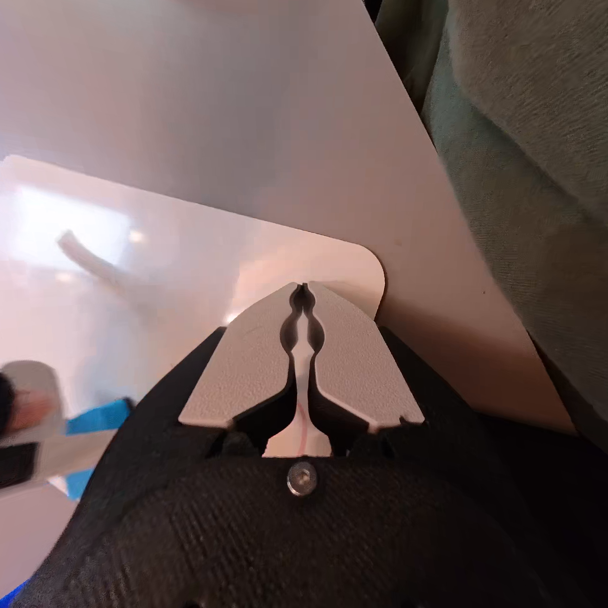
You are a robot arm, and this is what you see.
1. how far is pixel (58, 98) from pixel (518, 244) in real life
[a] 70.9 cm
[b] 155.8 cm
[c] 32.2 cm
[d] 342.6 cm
c
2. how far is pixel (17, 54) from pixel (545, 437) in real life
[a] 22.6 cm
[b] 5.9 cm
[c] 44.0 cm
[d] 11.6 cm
c
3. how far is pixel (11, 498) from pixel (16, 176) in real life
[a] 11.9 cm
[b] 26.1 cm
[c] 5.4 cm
b
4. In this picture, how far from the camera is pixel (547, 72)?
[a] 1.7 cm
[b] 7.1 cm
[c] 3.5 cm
b
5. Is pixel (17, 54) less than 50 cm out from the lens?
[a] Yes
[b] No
a
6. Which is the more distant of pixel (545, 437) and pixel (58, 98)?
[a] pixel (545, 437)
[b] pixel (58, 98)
b
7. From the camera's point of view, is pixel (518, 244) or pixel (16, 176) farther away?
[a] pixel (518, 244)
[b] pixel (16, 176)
b
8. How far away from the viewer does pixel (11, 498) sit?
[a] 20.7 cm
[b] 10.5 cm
a
